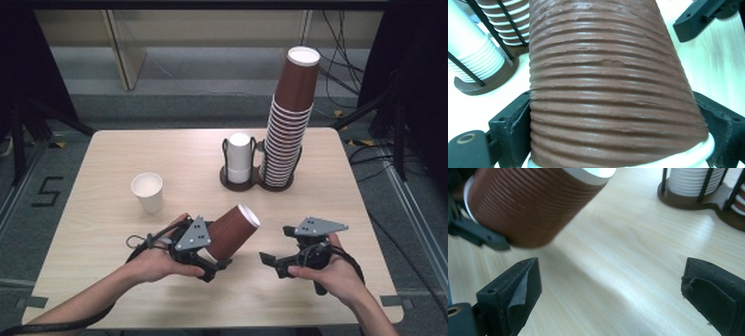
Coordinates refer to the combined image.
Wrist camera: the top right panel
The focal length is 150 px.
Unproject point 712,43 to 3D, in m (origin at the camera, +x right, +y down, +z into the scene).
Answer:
(0.188, -0.066, 0.244)

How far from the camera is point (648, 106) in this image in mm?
50

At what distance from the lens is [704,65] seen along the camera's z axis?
21.8cm

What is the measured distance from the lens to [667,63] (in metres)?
0.060

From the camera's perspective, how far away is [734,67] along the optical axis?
0.208 m

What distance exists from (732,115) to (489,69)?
289 millimetres

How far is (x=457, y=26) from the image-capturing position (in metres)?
0.194

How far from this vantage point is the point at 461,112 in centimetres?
22.2

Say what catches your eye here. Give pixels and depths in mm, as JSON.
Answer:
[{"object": "brown cup", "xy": [609, 87], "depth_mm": 50}]

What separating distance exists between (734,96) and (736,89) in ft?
0.039

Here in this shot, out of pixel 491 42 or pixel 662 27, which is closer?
pixel 662 27

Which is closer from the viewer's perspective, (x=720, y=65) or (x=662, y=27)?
(x=662, y=27)

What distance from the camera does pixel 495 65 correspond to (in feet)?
0.809

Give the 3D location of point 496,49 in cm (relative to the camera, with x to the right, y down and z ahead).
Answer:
(-16.5, -5.8, 25.0)

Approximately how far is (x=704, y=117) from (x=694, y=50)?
214mm

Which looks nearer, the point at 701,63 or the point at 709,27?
the point at 701,63

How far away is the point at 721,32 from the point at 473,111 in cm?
41.6

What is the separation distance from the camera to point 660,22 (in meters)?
0.066
